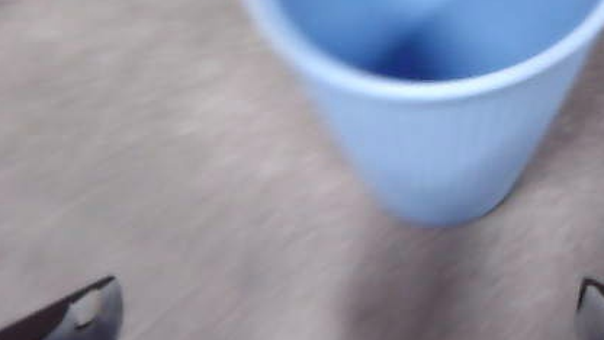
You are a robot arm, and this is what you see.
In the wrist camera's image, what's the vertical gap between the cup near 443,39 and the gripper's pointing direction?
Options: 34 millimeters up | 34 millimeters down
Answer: 34 millimeters up
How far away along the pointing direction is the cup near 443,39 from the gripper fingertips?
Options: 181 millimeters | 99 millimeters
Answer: 99 millimeters
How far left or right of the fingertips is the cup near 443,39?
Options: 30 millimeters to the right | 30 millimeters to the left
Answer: 30 millimeters to the right
